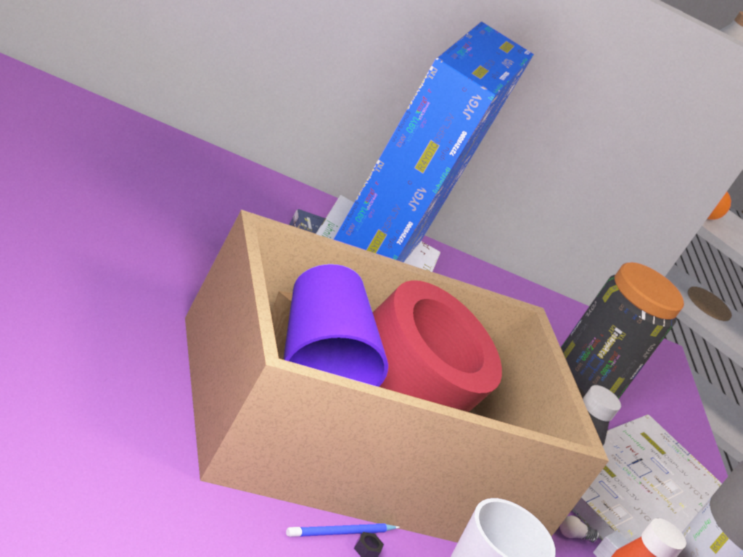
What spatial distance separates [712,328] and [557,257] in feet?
2.519

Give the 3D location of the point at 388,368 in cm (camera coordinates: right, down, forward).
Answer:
(1.4, 7.1, 111.4)

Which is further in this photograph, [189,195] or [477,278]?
[477,278]

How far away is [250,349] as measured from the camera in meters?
1.032

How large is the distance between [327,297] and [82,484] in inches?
9.03

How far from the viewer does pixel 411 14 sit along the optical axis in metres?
1.580

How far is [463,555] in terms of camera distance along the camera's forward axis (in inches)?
40.40

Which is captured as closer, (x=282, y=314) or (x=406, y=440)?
(x=406, y=440)

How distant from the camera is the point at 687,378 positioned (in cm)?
157.6

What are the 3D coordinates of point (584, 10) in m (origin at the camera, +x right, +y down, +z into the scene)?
(0.241, -0.303, 1.581)

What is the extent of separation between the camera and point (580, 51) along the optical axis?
1.607 metres

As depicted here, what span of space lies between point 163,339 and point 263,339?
7.11 inches

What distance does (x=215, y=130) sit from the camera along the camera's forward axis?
1.654 meters

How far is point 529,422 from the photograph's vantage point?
47.75 inches

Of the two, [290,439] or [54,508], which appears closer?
[54,508]

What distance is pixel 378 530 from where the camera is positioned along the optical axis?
109.5 centimetres

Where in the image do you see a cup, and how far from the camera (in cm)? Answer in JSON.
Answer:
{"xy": [332, 315], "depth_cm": 105.1}

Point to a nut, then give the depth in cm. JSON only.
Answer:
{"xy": [368, 545], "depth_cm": 108.2}

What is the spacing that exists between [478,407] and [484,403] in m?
0.010
